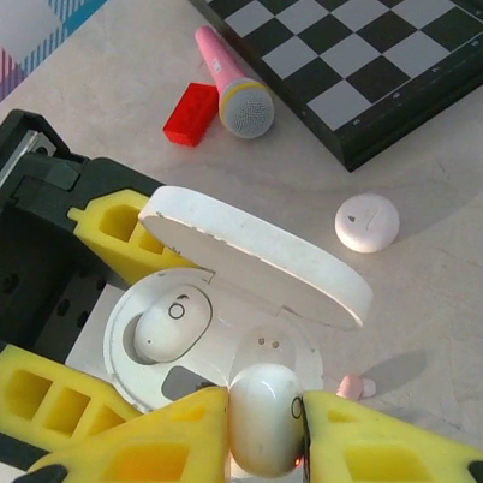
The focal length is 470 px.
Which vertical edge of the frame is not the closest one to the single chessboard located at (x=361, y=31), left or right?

left

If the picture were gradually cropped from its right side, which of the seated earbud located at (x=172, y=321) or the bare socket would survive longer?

the seated earbud

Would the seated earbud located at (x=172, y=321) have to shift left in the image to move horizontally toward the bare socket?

no

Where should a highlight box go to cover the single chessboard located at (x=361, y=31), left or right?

right

